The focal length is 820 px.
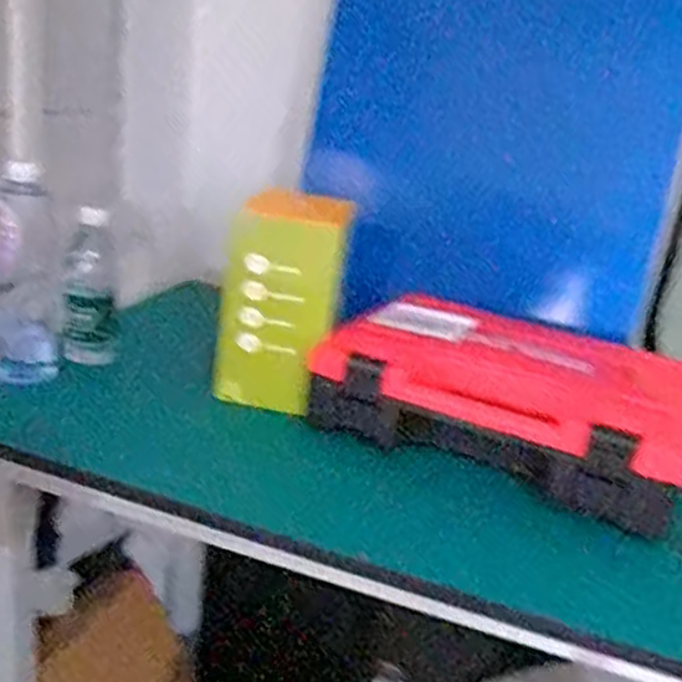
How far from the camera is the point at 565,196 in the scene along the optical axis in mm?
1152

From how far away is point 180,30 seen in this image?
1252mm

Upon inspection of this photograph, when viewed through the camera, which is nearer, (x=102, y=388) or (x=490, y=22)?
(x=102, y=388)

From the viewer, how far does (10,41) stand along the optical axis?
0.98 m

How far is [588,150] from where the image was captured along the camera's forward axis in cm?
113.0

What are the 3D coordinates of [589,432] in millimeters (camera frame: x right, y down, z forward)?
(219, 81, 733)

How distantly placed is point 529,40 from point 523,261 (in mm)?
289

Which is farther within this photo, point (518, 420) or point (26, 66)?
point (26, 66)

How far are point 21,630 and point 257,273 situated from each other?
1.804 ft

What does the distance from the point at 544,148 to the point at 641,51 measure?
0.16m

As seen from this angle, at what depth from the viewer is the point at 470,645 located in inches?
51.26

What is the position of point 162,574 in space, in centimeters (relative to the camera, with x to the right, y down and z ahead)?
(-29.8, 39.0, 134.7)

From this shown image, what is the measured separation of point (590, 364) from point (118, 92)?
2.553ft

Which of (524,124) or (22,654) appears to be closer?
(22,654)

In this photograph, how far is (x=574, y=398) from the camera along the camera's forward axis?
769 mm

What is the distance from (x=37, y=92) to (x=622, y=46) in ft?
2.46

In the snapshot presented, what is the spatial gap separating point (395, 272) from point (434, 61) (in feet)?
0.93

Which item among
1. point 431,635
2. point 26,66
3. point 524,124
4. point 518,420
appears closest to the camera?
point 518,420

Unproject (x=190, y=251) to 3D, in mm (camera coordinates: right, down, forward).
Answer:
(-250, -148, 1373)

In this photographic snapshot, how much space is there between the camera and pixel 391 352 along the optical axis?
82.0 centimetres

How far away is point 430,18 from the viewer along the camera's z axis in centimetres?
108.6

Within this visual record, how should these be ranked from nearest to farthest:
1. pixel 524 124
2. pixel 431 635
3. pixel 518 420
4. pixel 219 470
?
pixel 518 420, pixel 219 470, pixel 524 124, pixel 431 635

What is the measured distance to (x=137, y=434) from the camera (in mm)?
917
